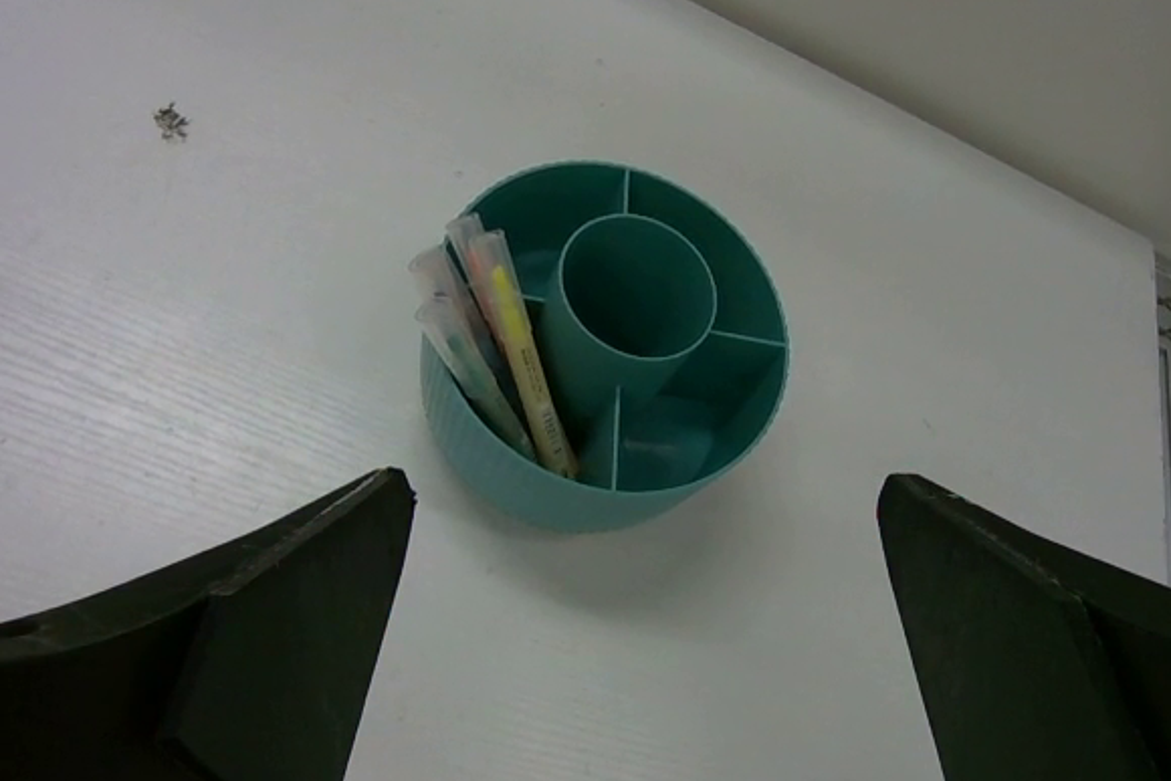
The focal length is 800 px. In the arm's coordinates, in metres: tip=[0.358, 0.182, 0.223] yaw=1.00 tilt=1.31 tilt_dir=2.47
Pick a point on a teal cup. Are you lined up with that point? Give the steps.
Teal cup: at (630, 309)
Going straight down, the gripper lands at: (479, 635)
Error right in the image ≈ 0.045 m
Error up in the image ≈ 0.129 m
Image right, in the arm's axes = (cos(yaw), sin(yaw)) = (cos(1.00), sin(1.00)) = (0.540, 0.841)
Image up, in the arm's axes = (-sin(yaw), cos(yaw)) = (-0.841, 0.540)
Move = error right × image right + error up × image up = 0.045 × (0.540, 0.841) + 0.129 × (-0.841, 0.540) = (-0.084, 0.108) m
Target = tip + move = (0.358, 0.182) + (-0.084, 0.108) = (0.274, 0.290) m
Distance to move = √((-0.084)² + 0.108²) = 0.137 m
Lined up (within 0.02 m)? 0.137 ≥ 0.02, so no
